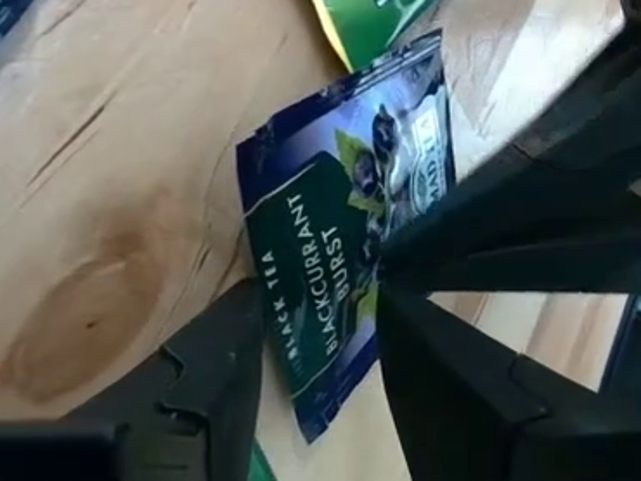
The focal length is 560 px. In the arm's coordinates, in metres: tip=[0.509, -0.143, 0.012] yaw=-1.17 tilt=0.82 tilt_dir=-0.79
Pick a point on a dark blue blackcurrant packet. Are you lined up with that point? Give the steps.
Dark blue blackcurrant packet: at (347, 225)
Going straight down, the gripper lands at: (328, 309)
Gap right in the image ~ 0.005 m
Gap up in the image ~ 0.016 m
Image right, in the arm's axes = (cos(yaw), sin(yaw)) = (cos(-1.17), sin(-1.17)) = (0.390, -0.921)
Image up, in the arm's axes = (-sin(yaw), cos(yaw)) = (0.921, 0.390)
Move = gap right * image right + gap up * image up = 0.005 * (0.390, -0.921) + 0.016 * (0.921, 0.390) = (0.017, 0.002) m
Goal = tip + move = (0.509, -0.143) + (0.017, 0.002) = (0.526, -0.141) m
Distance to move = sqrt(0.017**2 + 0.002**2) = 0.017 m
Lined up (within 0.02 m)? 0.017 < 0.02, so yes
